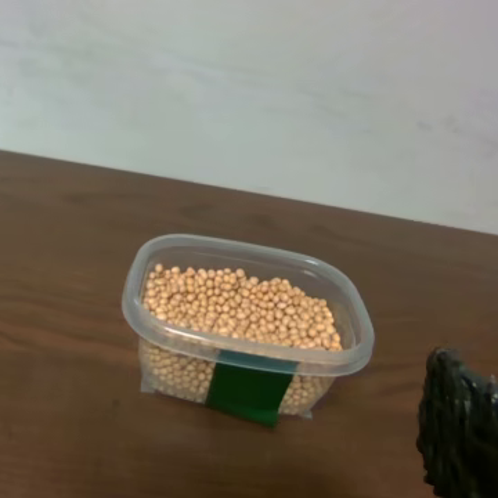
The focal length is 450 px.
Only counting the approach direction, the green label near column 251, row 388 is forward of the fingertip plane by 144 mm.
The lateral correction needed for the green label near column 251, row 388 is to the right.
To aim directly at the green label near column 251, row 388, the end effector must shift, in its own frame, down.
